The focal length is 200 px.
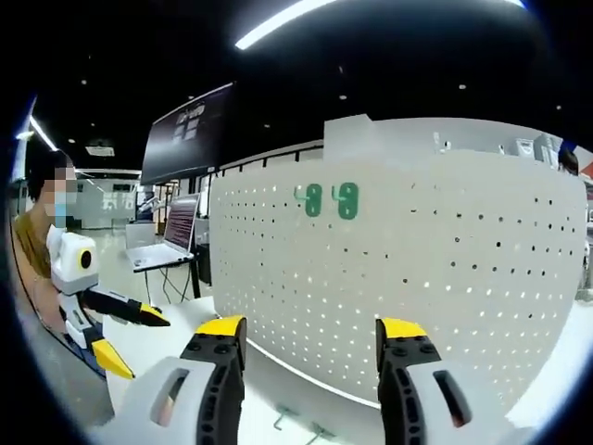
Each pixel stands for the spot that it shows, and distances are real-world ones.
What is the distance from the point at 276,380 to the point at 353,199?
1.091 ft

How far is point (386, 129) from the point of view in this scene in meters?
2.442

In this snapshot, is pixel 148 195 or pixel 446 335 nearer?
pixel 446 335

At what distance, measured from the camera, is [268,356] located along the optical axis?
1.116 feet

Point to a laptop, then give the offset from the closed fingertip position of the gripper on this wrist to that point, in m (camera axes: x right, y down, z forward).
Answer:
[171, 246], offset (-0.635, 0.028, 0.612)

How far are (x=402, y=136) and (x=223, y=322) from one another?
294.6 centimetres

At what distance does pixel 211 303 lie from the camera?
539 mm

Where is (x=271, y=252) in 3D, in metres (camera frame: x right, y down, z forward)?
(-0.059, 0.040, 0.315)

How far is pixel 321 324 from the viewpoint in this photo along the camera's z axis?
0.860 feet

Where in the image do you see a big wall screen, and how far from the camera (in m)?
(190, 134), 0.589 m

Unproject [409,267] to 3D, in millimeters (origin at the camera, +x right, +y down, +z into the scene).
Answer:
(110, 43, 191)

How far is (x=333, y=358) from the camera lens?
251 millimetres

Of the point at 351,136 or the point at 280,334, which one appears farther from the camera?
the point at 351,136

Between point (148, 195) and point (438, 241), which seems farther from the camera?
point (148, 195)

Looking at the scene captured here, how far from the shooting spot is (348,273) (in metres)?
0.235

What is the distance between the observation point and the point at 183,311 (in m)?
0.455

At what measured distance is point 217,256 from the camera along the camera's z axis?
43.6cm

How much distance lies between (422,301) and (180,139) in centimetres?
88.9

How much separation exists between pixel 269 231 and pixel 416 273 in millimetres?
228
